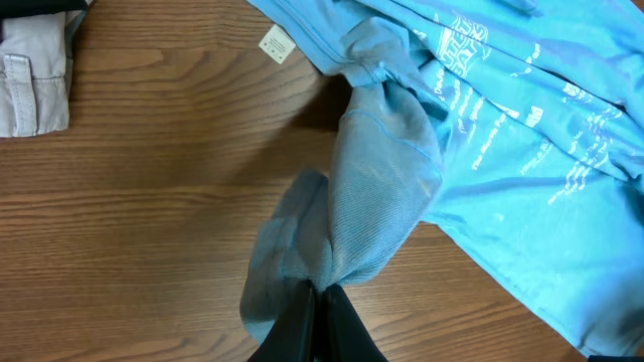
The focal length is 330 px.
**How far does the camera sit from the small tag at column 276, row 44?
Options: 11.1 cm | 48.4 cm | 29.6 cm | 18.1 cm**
29.6 cm

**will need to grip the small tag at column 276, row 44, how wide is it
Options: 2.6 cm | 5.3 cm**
2.6 cm

